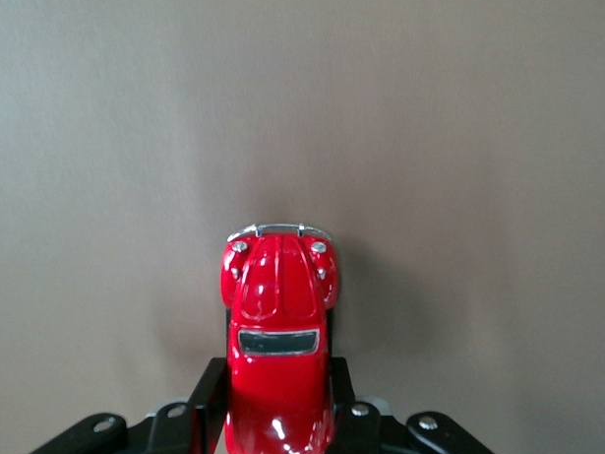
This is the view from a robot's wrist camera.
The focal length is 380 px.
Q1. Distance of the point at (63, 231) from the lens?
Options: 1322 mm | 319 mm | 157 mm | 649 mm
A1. 157 mm

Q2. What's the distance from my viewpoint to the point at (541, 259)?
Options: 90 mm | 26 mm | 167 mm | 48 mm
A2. 167 mm

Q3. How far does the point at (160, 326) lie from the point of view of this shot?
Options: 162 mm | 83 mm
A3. 162 mm

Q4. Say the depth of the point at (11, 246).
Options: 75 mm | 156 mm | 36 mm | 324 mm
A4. 156 mm

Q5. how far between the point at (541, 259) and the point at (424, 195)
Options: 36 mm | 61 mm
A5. 61 mm

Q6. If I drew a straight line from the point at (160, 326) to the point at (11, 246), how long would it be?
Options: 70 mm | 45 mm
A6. 70 mm

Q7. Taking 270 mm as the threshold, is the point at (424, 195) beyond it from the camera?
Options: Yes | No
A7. No

